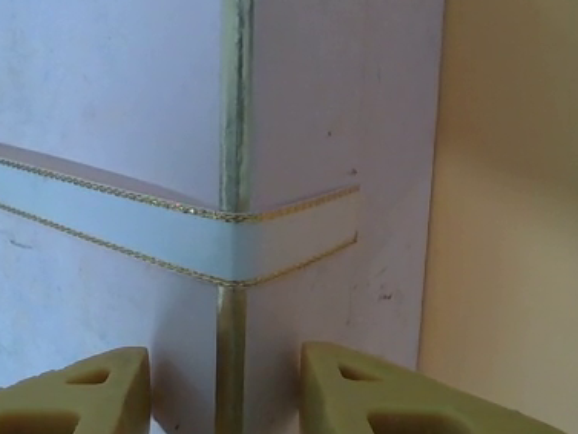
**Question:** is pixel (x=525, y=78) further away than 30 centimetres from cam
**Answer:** no

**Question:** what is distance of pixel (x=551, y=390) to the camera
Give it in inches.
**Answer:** around 5.2 inches

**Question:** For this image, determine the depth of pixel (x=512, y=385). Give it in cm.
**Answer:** around 13.6 centimetres

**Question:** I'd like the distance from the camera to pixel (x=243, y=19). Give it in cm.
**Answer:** around 7.2 centimetres

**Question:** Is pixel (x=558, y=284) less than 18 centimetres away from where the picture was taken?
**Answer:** yes

